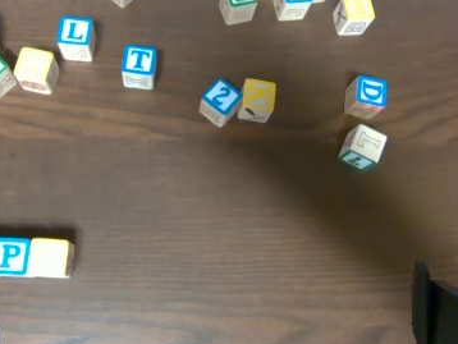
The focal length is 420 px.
Input: If this photo were mirrored by mistake, on which side of the blue-faced cube at 141,55 would the yellow cube at 36,68 appear, right or left?
Output: right
Input: Suppose I mirror this picture across its horizontal axis. Would the blue-faced cube at 141,55 then appear on the right or left?
Output: left
Input: If the yellow cube at 36,68 is the target, which direction of camera turn would worsen the aim, right or left?
Output: right
